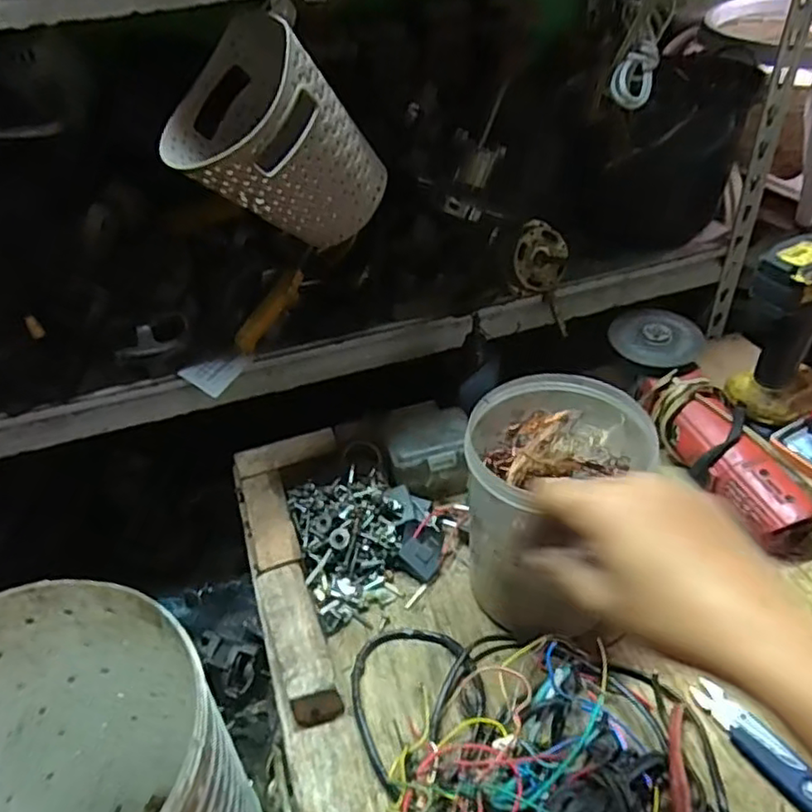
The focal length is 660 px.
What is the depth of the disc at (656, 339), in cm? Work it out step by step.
Edges: (610, 324), (700, 354)
Physical size ≈ 10.3 cm
Apparent size = √((700 - 610)² + (354 - 324)²) = 95 px
Distance from the camera = focal length · physical size / apparent size = 660 · 10.3 / 95 = 71.6 cm
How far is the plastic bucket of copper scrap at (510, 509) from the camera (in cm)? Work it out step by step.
Edges: (562, 373), (562, 636)
Physical size ≈ 21.3 cm
Apparent size = 636 - 373 = 263 px
Distance from the camera = focal length · physical size / apparent size = 660 · 21.3 / 263 = 53.5 cm
